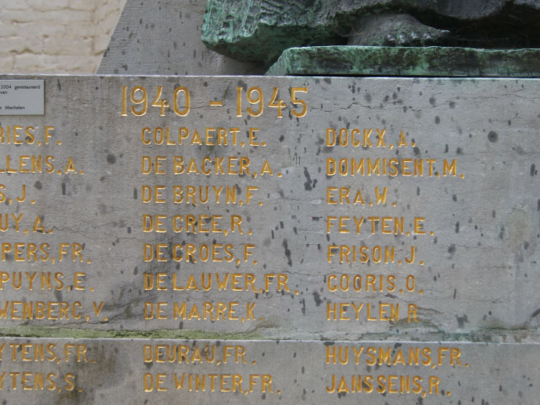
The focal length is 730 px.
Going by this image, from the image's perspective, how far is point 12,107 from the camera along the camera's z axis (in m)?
2.40

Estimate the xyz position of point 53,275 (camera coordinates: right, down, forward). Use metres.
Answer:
(-0.73, 0.24, 2.43)

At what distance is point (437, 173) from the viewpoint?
245cm

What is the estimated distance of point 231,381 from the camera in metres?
2.44

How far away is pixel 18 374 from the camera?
2417mm

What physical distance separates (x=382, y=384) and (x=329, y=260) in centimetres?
45

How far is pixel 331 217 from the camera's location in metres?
2.45

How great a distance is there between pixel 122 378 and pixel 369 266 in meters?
0.91

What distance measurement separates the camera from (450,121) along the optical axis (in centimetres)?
245

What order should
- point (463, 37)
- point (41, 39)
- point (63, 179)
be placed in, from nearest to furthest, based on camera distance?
point (63, 179) < point (463, 37) < point (41, 39)

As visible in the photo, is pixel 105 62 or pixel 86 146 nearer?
pixel 86 146

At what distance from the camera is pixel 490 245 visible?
2.46 metres

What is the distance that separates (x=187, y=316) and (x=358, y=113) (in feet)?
2.93

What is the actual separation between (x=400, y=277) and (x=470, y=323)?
0.92ft

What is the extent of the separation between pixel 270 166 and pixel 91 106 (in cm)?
63

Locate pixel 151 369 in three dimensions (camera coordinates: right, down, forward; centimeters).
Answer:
(-40, 56, 243)

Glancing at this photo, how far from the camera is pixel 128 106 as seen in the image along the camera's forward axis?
2.43 m

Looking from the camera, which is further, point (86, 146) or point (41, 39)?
point (41, 39)

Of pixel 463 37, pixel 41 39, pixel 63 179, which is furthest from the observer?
pixel 41 39

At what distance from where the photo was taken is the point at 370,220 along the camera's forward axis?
8.05 feet

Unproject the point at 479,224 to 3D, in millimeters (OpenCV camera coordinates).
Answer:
(699, 73, 2458)

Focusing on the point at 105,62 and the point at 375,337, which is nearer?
the point at 375,337

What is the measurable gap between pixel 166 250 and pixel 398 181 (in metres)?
0.81
